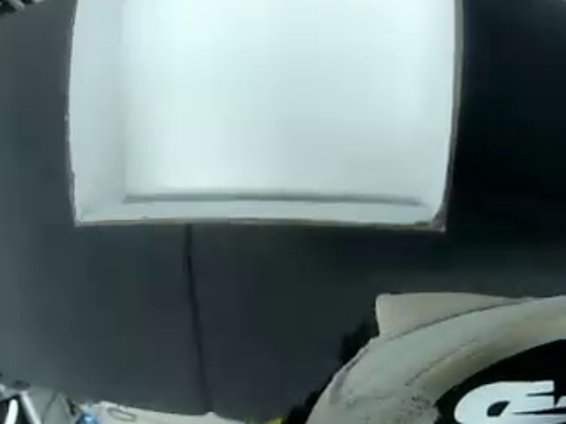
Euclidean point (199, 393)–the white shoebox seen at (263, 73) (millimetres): 471
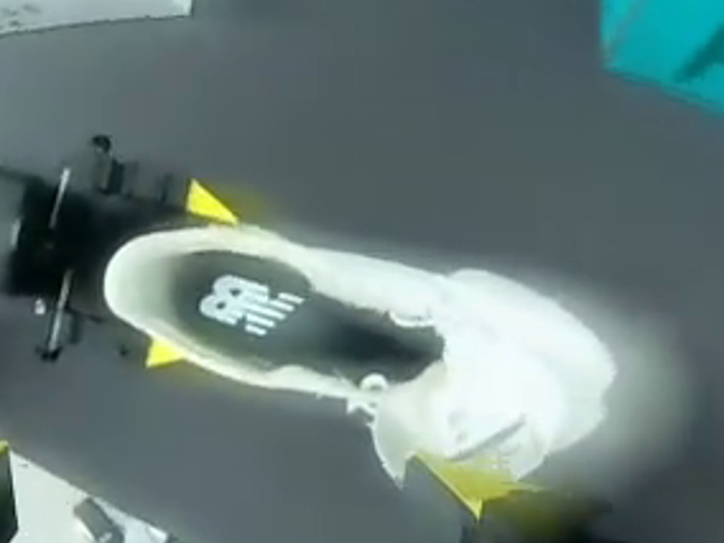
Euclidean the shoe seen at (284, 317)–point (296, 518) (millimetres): 151
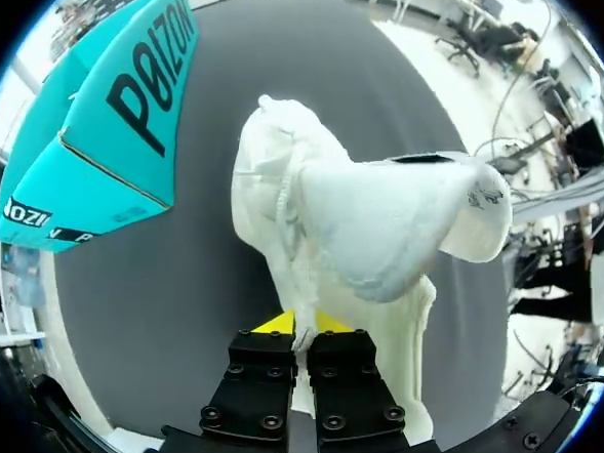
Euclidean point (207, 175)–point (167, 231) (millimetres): 74
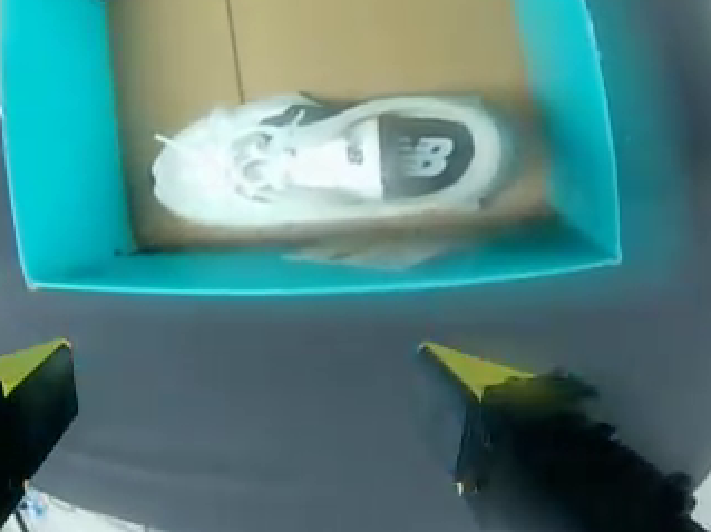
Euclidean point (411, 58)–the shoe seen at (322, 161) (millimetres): 133
